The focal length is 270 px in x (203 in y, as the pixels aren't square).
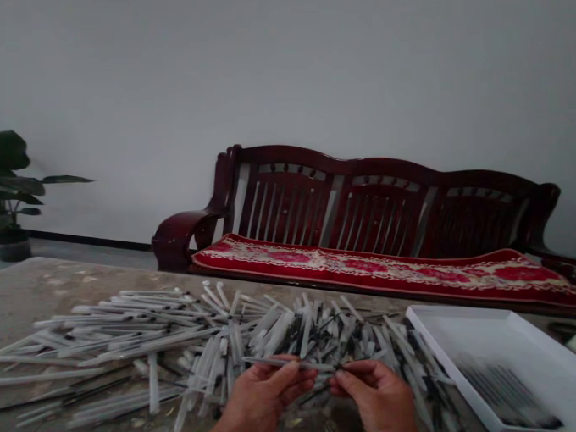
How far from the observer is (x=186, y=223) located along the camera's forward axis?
1009mm

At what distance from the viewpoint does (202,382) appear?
0.318 m

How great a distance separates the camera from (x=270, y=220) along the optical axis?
57.27 inches

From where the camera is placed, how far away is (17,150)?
1.437 meters

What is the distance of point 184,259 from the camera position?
97.7cm

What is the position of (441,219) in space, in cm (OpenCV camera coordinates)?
(85.3, 2.7, 146.8)

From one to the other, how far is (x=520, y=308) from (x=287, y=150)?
52.61 inches

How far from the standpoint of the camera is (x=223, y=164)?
1404 millimetres

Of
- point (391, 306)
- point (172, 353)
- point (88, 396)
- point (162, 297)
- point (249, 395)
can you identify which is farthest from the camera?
point (391, 306)

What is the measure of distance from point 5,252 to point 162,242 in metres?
1.257

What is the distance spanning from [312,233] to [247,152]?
0.646m

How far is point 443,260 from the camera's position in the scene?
4.670 ft

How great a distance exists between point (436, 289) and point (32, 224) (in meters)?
2.036

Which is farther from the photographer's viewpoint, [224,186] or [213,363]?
[224,186]

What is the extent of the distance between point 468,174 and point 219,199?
1.304 meters

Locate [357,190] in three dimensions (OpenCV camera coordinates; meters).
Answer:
(0.368, -0.172, 1.446)

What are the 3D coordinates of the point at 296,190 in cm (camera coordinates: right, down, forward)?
(4.6, -17.4, 145.4)

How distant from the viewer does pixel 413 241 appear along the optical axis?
57.53 inches

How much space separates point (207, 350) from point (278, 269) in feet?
1.938

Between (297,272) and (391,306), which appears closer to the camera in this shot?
(391,306)

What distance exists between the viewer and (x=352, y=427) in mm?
287

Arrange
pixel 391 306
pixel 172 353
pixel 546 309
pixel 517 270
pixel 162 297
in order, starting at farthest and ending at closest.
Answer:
1. pixel 517 270
2. pixel 546 309
3. pixel 391 306
4. pixel 162 297
5. pixel 172 353

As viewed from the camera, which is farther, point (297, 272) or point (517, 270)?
point (517, 270)
